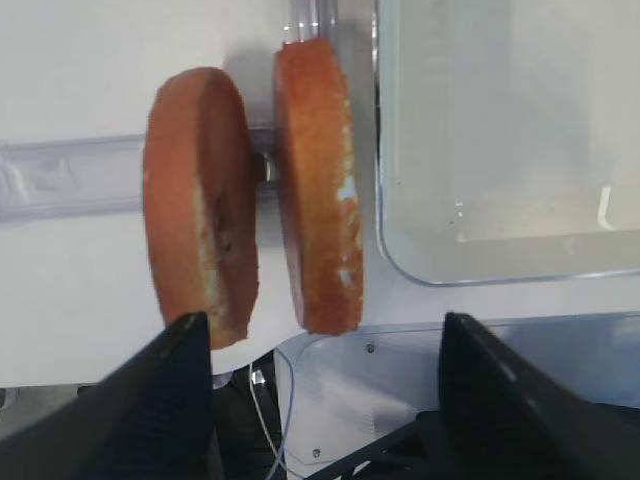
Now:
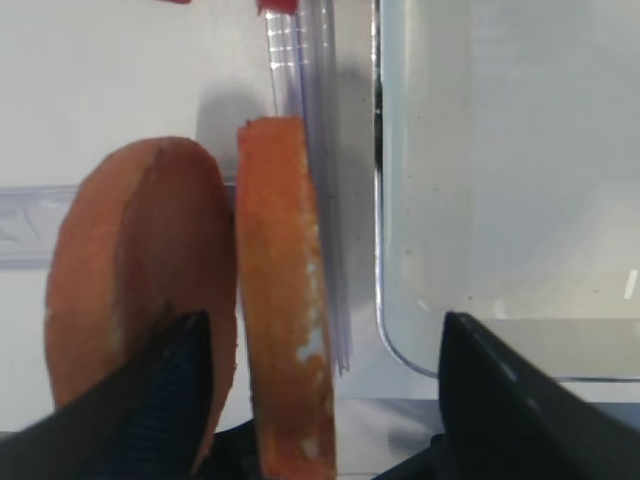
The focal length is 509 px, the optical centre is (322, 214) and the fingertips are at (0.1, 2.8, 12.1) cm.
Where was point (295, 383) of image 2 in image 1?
[335, 218]
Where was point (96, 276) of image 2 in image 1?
[182, 144]
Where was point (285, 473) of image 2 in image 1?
[322, 304]
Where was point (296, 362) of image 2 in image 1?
[337, 201]
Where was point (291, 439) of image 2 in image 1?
[330, 268]
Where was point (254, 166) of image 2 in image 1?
[297, 66]
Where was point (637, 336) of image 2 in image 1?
[566, 248]
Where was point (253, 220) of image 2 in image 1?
[301, 98]
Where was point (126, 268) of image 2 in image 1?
[202, 145]
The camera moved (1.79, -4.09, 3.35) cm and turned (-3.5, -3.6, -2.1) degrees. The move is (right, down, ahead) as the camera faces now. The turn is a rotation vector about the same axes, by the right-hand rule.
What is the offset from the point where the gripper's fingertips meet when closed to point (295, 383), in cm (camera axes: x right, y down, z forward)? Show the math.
Match in image 1: (335, 218)
Lens distortion: small
Without the rotation = (335, 218) rotated by (3.5, 3.6, 2.1) degrees = (368, 188)
Parallax in y = 188 − 383 = -195 px
Pixels from centre = 188 − 214 = -26 px
Depth = (focal length × move down − pixels from centre × move ahead) ÷ parallax = (509 × (-4.09) − (-26) × 3.35) ÷ (-195) = (-2081.81 − (-87.1)) ÷ (-195) = -1994.71 ÷ (-195) = 10.2 cm
Right of the camera = (x − centre x) × depth ÷ focal length = (295 − 322) × 10.2 ÷ 509 = -0.5 cm
Down from the camera = (y − centre y) × depth ÷ focal length = (383 − 214) × 10.2 ÷ 509 = 3.4 cm
From the fingertips = (right, down, depth) − fingertips = (-0.5, 3.4, 10.2) − (0.1, 2.8, 12.1) = (-0.6, 0.6, -1.9) cm
Would closing now pinch that exact spot? yes
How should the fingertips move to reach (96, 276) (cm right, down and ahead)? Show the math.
Match in image 1: (182, 144)
Lens distortion: small
Without the rotation = (182, 144) rotated by (3.5, 3.6, 2.1) degrees = (218, 109)
Parallax in y = 109 − 276 = -167 px
Pixels from centre = 109 − 214 = -105 px
Depth = (focal length × move down − pixels from centre × move ahead) ÷ parallax = (509 × (-4.09) − (-105) × 3.35) ÷ (-167) = (-2081.81 − (-351.75)) ÷ (-167) = -1730.06 ÷ (-167) = 10.4 cm
Right of the camera = (x − centre x) × depth ÷ focal length = (96 − 322) × 10.4 ÷ 509 = -4.6 cm
Down from the camera = (y − centre y) × depth ÷ focal length = (276 − 214) × 10.4 ÷ 509 = 1.3 cm
From the fingertips = (right, down, depth) − fingertips = (-4.6, 1.3, 10.4) − (0.1, 2.8, 12.1) = (-4.7, -1.5, -1.7) cm
Would closing now pinch that exact spot? no
